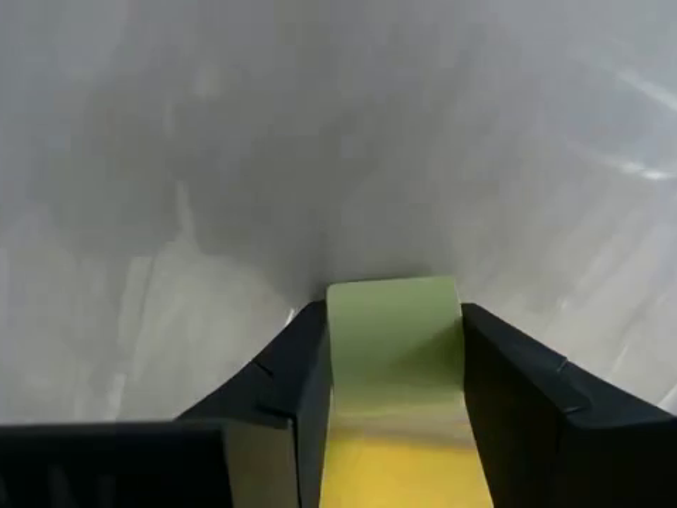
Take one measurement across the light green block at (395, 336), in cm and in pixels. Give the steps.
True span ≈ 2.8 cm
Endpoints: (391, 279), (401, 411)
Span in pixels = √((401 − 391)² + (411 − 279)²) = 132 px
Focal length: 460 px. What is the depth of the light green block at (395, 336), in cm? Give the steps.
Distance from the camera = focal length × true span / span in pixels = 460 × 2.8 / 132 = 9.8 cm
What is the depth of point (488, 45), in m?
0.08
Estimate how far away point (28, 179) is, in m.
0.08
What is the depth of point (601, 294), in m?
0.12
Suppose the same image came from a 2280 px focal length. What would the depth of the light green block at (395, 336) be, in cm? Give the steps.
Distance from the camera = focal length × true span / span in pixels = 2280 × 2.8 / 132 = 48.4 cm
